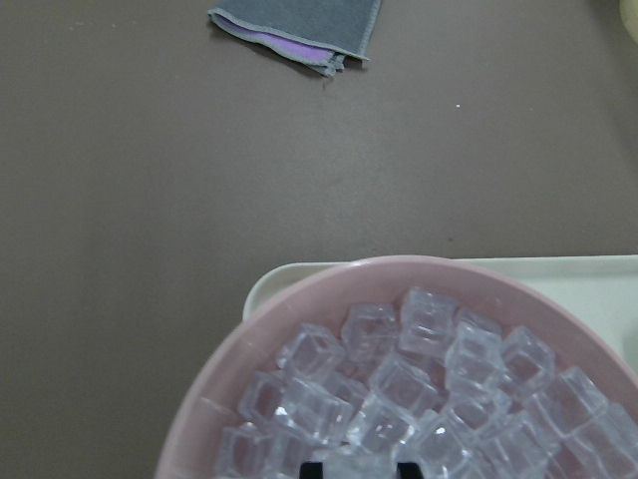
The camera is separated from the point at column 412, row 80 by thirty-eight centimetres.
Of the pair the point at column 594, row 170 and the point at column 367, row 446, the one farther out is the point at column 594, row 170.
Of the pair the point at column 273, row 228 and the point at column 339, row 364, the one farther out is the point at column 273, row 228.
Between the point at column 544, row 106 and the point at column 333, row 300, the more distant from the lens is the point at column 544, row 106.
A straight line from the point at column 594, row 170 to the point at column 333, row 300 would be twenty-seven centimetres long.
